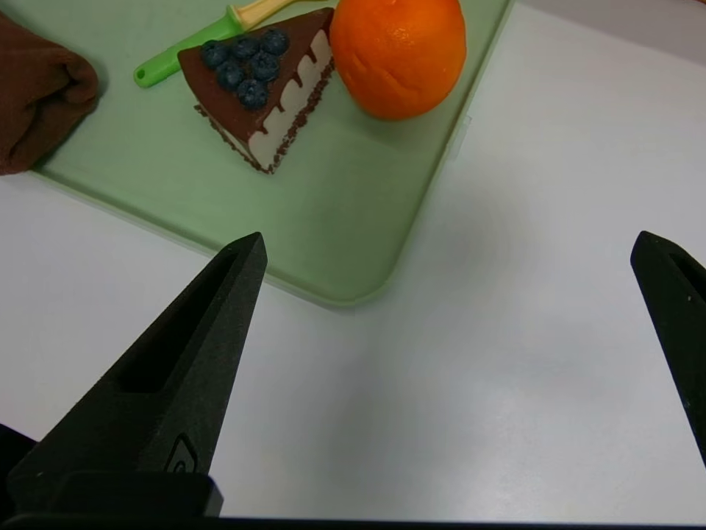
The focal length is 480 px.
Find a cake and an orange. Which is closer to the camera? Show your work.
Cake: pixel (257, 74), depth ≈ 25.3 cm
Orange: pixel (397, 37), depth ≈ 22.8 cm
Compare the depths: 22.8 < 25.3
Answer: orange
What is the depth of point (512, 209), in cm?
28.7
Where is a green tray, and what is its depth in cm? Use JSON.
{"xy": [145, 159], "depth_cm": 30.0}
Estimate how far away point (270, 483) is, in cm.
26.9
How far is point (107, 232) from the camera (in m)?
0.296
